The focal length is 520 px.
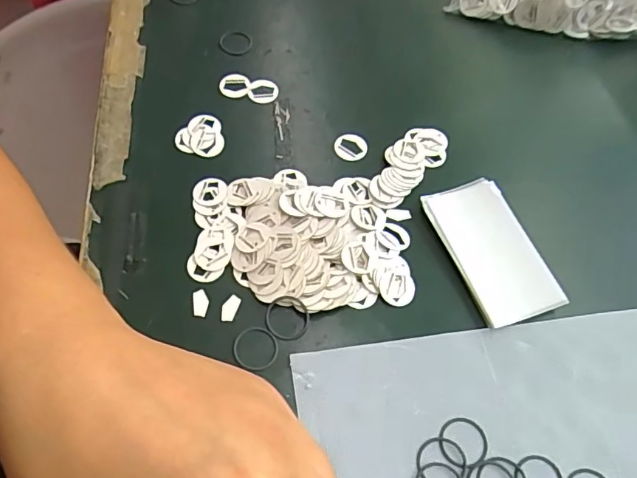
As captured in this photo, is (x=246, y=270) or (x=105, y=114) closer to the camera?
(x=246, y=270)

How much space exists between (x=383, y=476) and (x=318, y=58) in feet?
0.824

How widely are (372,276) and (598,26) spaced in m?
0.242

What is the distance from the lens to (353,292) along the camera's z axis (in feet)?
0.816

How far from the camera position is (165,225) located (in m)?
0.262

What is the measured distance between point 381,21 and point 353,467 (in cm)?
30.9

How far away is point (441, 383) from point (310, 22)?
254 millimetres

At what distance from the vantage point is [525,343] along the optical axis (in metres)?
0.247

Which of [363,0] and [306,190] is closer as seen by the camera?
[306,190]

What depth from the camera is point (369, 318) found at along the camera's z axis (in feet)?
0.812

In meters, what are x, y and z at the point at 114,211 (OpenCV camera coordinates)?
(-0.105, -0.014, 0.264)

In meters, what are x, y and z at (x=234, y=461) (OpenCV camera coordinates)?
(-0.024, 0.065, 0.147)

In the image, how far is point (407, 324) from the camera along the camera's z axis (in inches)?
9.71

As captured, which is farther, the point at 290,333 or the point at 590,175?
the point at 590,175

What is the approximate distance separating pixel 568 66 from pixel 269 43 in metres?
0.204

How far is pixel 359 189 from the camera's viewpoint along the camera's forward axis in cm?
28.3

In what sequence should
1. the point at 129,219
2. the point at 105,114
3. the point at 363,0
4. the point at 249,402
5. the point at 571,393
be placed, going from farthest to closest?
1. the point at 363,0
2. the point at 105,114
3. the point at 129,219
4. the point at 571,393
5. the point at 249,402

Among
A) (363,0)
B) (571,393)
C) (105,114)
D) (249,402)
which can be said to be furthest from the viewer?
(363,0)

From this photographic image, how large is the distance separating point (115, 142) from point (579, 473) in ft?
0.907

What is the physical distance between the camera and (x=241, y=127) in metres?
0.300

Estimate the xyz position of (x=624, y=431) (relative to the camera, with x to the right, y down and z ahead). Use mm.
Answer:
(134, 85, 231)

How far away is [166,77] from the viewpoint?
31.8 centimetres

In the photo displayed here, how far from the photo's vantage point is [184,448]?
0.477ft
